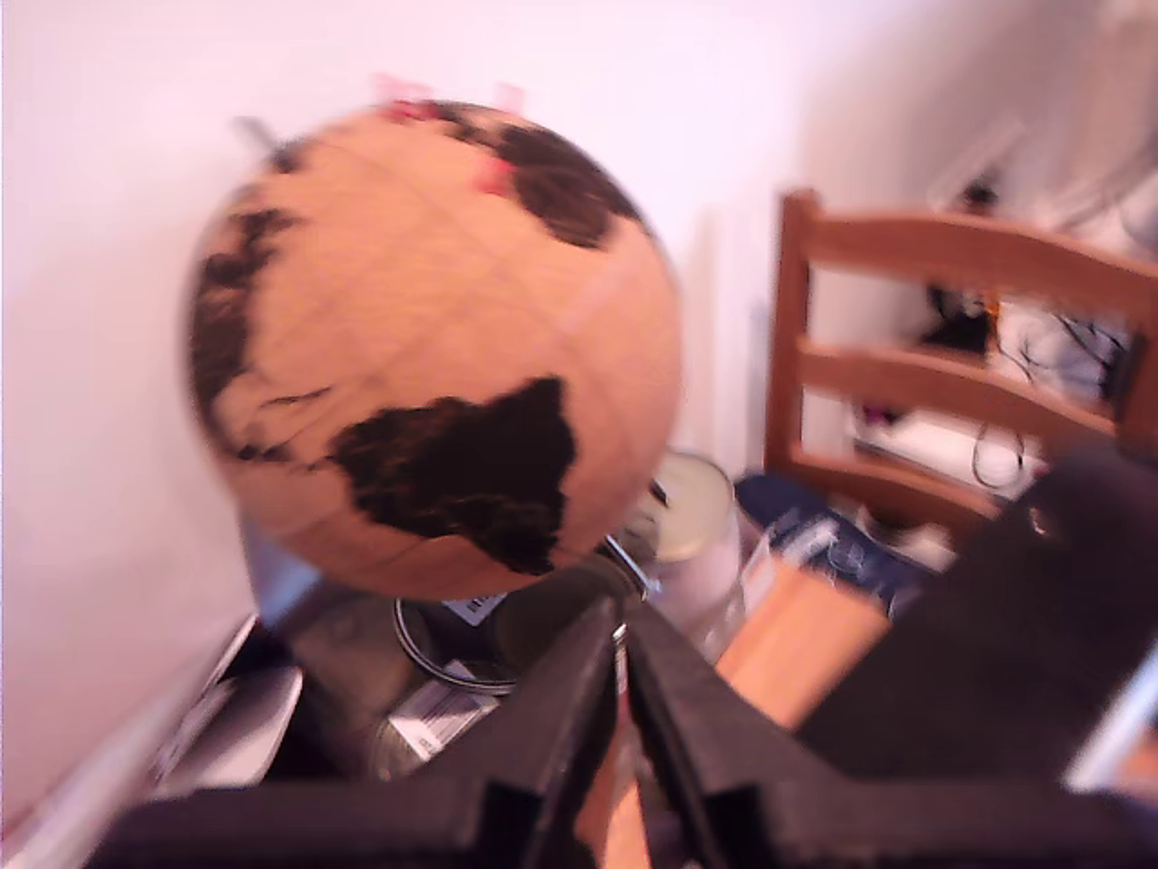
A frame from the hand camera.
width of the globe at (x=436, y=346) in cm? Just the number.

20.7

